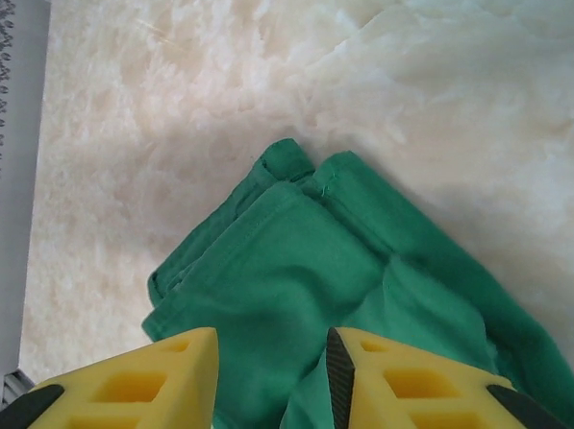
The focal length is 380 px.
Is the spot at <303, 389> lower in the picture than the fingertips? Yes
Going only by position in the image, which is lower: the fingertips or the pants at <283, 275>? The fingertips
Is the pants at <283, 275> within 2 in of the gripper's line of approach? No
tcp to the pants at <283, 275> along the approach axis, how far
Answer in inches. ~6 in
